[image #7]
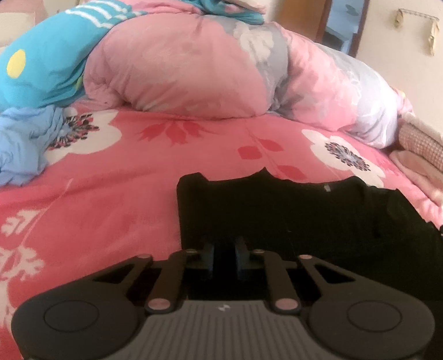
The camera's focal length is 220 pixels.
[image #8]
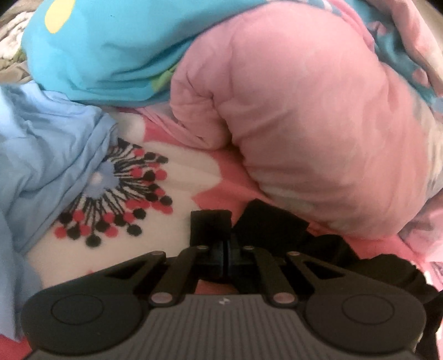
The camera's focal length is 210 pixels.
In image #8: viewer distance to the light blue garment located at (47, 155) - 11.8 cm.
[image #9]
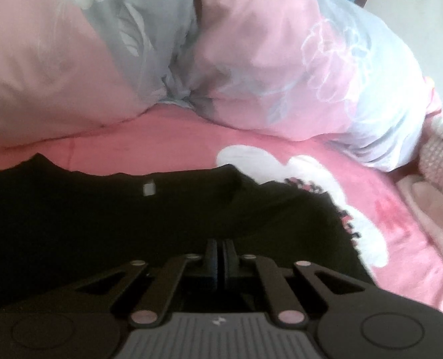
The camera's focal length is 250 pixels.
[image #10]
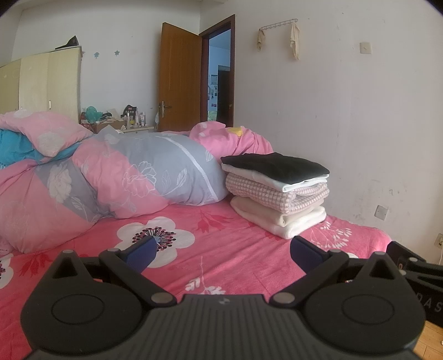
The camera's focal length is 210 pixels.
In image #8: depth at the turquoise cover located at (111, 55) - 13.5 cm.
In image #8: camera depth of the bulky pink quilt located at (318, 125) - 14.6 cm.
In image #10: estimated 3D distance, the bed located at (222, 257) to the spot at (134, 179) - 36.7 cm.
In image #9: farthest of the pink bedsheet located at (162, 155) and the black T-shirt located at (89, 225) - The pink bedsheet.
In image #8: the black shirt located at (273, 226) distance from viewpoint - 17.6 cm.
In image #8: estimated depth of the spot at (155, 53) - 14.2 cm.
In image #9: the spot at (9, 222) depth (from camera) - 13.2 cm.
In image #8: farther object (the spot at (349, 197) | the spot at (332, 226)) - The spot at (332, 226).
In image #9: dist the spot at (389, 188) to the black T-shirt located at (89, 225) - 52.3 cm.
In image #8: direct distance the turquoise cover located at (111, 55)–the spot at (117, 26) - 2.8 cm.
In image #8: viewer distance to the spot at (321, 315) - 4.6 cm.
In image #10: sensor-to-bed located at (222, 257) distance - 53.7 cm.
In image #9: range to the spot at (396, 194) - 43.2 cm.
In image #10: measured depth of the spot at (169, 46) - 211.6 cm.
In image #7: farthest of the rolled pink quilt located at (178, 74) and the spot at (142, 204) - The rolled pink quilt located at (178, 74).
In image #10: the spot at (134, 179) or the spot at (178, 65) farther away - The spot at (178, 65).
